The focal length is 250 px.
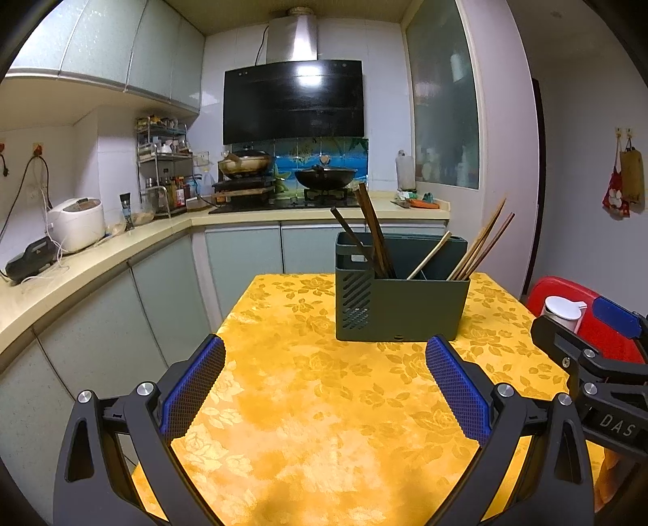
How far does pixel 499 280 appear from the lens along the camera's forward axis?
2.766ft

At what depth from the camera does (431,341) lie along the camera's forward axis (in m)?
0.105

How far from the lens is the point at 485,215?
753mm

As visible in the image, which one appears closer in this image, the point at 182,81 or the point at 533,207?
the point at 533,207

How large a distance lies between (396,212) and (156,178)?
50.40 inches

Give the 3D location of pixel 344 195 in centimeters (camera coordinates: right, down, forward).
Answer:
(11.4, -39.0, 128.4)

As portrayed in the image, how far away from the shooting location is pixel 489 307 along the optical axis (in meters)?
0.459

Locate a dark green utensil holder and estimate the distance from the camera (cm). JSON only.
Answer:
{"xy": [399, 302], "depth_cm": 35.8}

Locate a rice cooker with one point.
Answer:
[76, 225]

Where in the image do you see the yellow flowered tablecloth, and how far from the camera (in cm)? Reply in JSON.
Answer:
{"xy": [324, 405], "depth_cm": 27.6}

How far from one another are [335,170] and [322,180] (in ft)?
0.244

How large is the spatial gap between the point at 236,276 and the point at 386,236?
0.925 metres

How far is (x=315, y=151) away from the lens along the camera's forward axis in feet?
4.734

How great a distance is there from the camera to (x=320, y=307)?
0.504 m

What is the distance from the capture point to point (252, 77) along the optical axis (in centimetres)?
113.2

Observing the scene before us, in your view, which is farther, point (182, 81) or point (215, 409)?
point (182, 81)

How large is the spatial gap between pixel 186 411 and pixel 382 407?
260 mm

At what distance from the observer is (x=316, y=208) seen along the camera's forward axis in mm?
1076

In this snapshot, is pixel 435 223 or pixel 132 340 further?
pixel 435 223

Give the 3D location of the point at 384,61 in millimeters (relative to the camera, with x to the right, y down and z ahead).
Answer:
(408, -1375, 1191)

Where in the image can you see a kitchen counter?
(60, 279)
